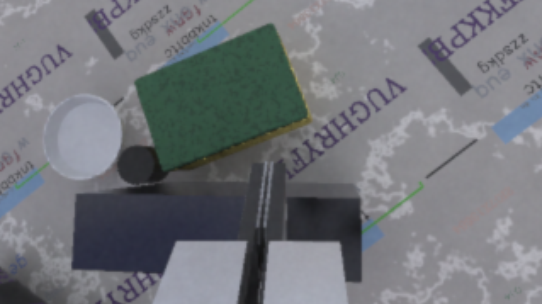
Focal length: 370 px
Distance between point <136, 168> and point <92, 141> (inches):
2.2
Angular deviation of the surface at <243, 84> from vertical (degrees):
90
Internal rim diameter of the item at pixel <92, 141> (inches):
2.3
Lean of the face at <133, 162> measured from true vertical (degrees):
90
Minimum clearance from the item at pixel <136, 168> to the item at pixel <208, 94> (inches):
0.4
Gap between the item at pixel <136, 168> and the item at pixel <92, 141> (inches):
0.4
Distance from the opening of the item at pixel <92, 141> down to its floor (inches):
0.3
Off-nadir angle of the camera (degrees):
11
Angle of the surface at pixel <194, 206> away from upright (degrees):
90
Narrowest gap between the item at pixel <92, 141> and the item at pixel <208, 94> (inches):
1.3
